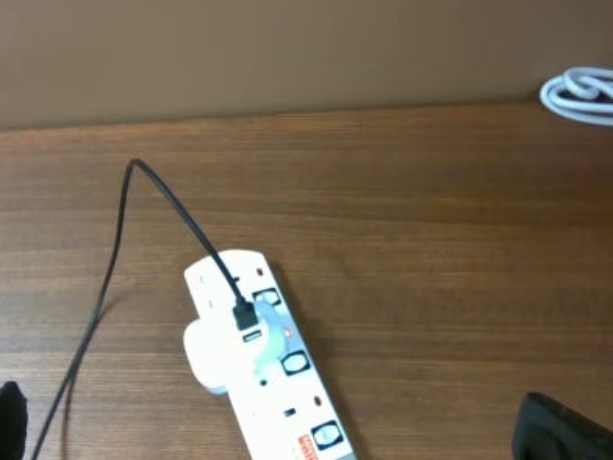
Operator: How far is the socket at x=272, y=388 in front of your fingers, counting only the gripper's forward direction, in cm?
Robot: 20.7
Operator: Which way must you shift to be aligned with the white adapter at x=215, y=351: left or right?
Robot: left
Operator: Find the left/right offset of the charger at x=107, y=282 relative to the tips of the gripper. Give it in cm. Use signs: + is left.
Robot: 14.1
